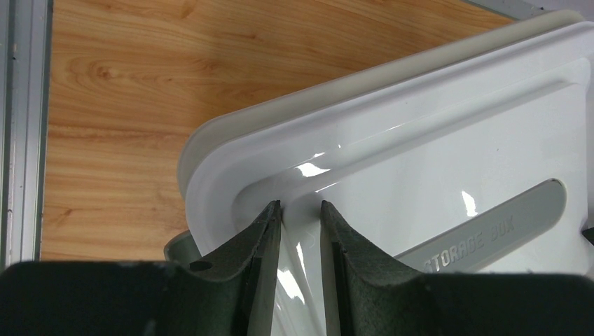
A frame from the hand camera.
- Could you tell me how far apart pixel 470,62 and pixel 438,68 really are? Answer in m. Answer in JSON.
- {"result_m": 0.020}
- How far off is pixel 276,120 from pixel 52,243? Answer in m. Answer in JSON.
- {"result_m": 0.247}
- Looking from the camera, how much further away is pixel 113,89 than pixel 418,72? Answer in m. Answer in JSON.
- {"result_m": 0.085}
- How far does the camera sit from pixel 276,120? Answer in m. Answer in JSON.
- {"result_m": 0.151}
